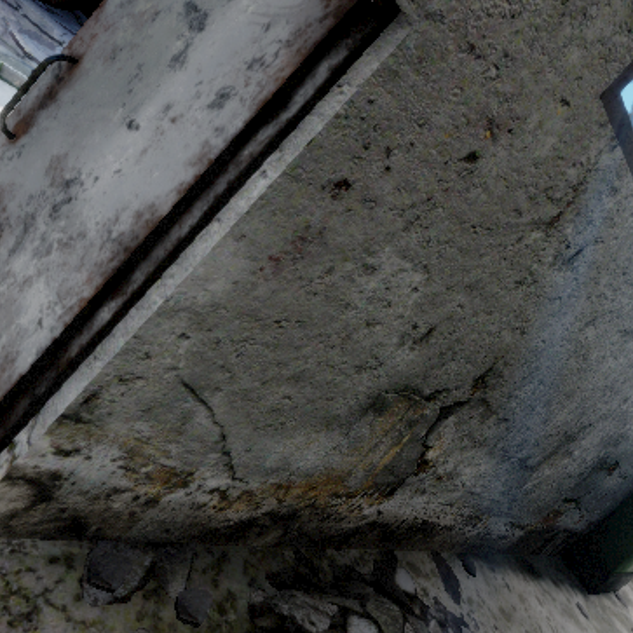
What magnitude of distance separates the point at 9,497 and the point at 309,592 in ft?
5.14

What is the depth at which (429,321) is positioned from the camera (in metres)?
2.41

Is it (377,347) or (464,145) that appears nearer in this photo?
(464,145)

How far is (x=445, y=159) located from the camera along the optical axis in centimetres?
184

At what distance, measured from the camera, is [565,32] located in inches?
66.0

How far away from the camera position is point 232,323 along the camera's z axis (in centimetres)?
195

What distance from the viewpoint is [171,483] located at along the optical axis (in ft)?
7.87

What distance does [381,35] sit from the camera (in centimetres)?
156

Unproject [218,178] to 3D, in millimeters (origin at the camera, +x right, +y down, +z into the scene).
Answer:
(-291, -436, 1778)

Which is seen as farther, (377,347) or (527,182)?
(377,347)

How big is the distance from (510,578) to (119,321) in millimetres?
4571

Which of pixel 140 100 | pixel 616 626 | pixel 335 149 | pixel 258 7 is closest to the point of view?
pixel 335 149

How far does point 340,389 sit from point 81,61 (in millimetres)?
1705

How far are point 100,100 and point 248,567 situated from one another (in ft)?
7.24

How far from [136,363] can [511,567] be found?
184 inches

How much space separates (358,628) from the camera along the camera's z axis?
107 inches

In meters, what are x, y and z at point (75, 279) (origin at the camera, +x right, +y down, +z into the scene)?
(-0.78, -0.13, 1.99)

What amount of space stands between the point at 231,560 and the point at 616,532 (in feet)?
17.5

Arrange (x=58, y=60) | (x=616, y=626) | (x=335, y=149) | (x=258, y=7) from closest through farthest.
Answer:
1. (x=335, y=149)
2. (x=258, y=7)
3. (x=58, y=60)
4. (x=616, y=626)

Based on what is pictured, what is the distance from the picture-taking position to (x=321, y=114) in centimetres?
161

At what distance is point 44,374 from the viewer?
2020 millimetres

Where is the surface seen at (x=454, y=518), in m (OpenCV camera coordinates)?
(1.04, 1.47, 4.11)

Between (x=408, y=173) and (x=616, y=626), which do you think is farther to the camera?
(x=616, y=626)
